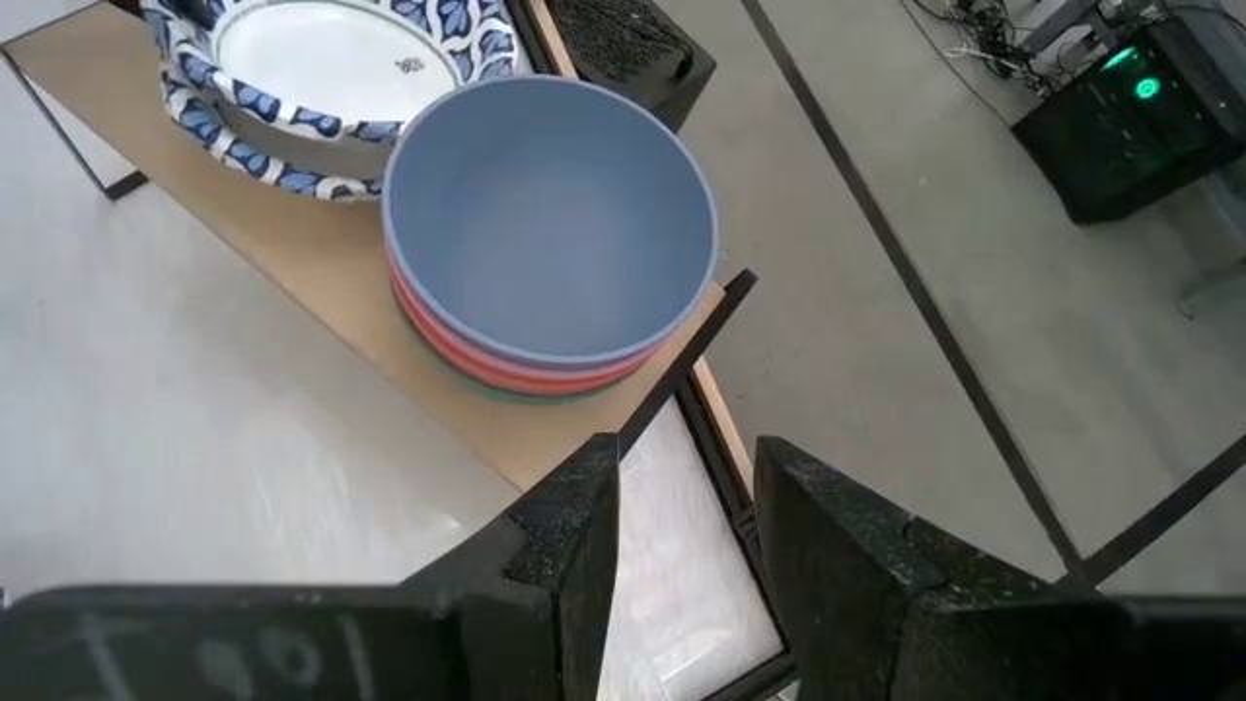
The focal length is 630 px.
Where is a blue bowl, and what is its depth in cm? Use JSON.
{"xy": [551, 221], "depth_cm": 33.2}
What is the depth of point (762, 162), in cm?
190.5
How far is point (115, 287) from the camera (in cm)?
45.2
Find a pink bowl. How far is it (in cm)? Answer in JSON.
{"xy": [516, 378], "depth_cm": 27.3}
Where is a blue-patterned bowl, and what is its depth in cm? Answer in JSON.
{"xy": [464, 30], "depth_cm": 38.0}
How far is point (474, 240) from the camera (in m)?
0.319
